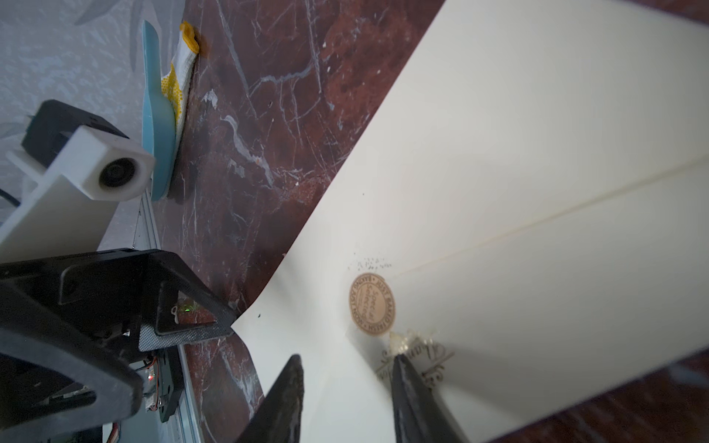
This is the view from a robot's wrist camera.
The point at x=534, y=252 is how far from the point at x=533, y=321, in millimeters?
18 millimetres.

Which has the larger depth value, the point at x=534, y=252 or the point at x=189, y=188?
The point at x=189, y=188.

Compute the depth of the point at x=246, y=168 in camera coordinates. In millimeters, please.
199 millimetres.

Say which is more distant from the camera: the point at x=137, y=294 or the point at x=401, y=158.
The point at x=137, y=294.

